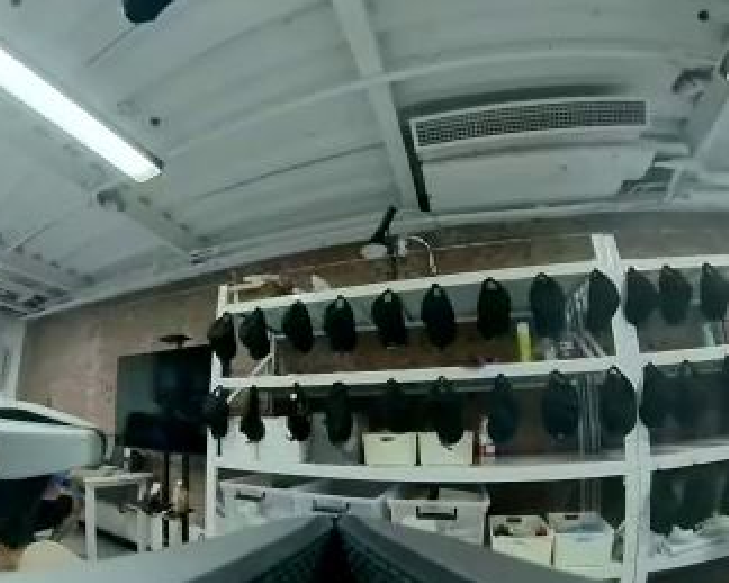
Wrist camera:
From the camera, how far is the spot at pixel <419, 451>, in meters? Maybe 1.37 meters.
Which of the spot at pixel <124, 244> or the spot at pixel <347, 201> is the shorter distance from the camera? Looks like the spot at pixel <347, 201>.
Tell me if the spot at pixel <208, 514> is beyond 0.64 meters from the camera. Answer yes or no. yes
